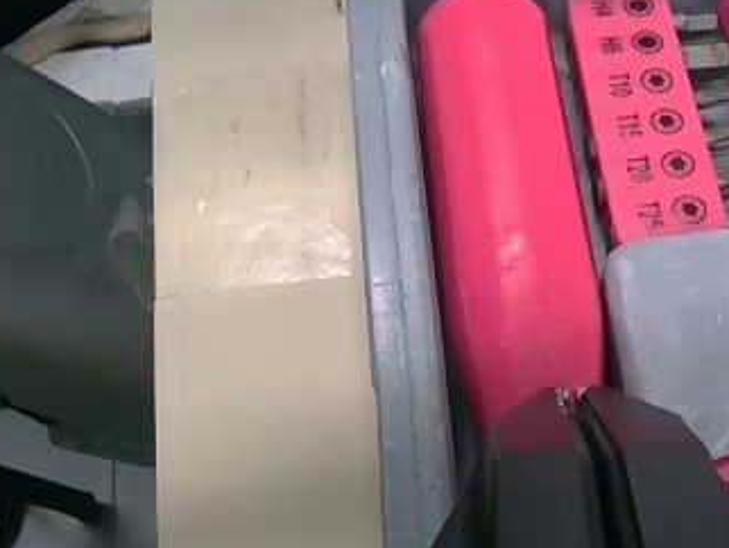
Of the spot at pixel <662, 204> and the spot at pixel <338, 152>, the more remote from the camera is the spot at pixel <338, 152>.
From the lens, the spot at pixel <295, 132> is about 159 millimetres away.
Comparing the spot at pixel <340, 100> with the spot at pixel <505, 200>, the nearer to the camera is the spot at pixel <505, 200>.
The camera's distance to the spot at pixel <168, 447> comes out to 135 millimetres.
